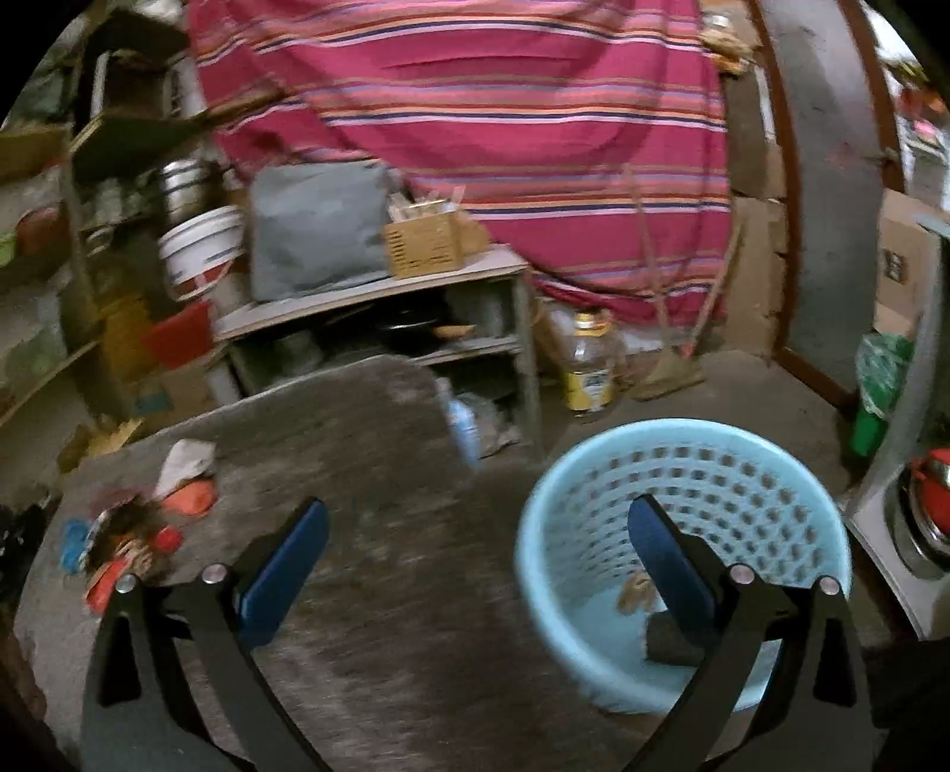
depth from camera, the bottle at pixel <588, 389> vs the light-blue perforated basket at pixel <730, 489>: farther
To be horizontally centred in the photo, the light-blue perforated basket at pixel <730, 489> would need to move left.
